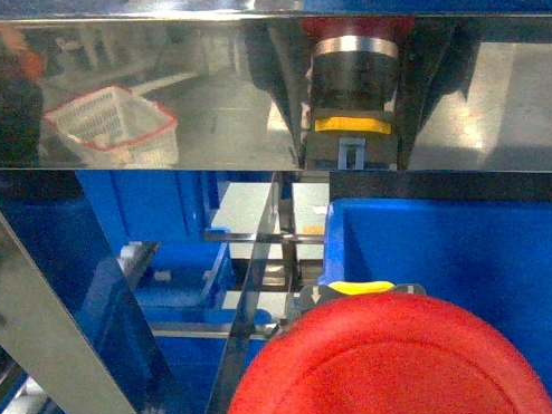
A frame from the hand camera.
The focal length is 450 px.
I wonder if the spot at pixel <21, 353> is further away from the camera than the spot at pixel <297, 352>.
yes

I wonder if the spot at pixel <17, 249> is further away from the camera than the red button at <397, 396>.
yes

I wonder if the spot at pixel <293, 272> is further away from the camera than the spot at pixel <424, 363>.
yes

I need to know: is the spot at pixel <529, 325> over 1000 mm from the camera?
no

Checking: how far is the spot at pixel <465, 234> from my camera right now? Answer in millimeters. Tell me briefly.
The spot at pixel <465, 234> sits about 443 mm away.

